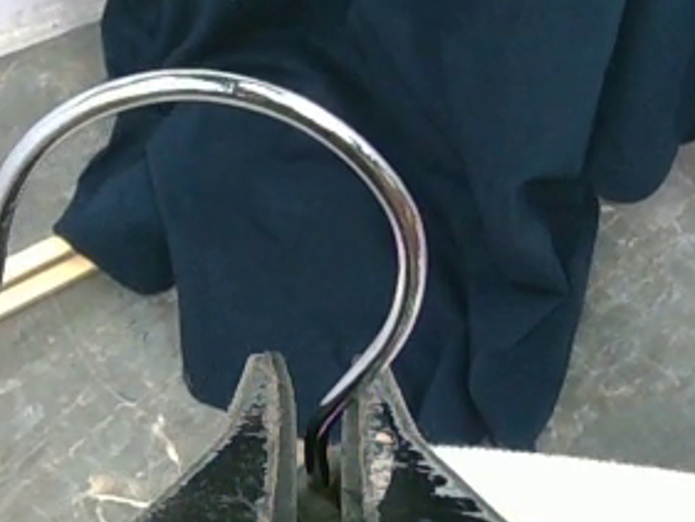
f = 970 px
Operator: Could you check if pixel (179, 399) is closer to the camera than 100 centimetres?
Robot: Yes
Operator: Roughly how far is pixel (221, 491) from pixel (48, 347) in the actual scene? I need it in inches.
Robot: About 21.3 inches
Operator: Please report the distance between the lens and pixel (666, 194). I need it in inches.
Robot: About 25.1 inches
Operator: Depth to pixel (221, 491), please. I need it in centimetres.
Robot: About 9.3 centimetres
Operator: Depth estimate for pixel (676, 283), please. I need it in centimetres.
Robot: About 60.3 centimetres
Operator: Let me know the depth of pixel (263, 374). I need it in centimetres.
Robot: About 13.5 centimetres
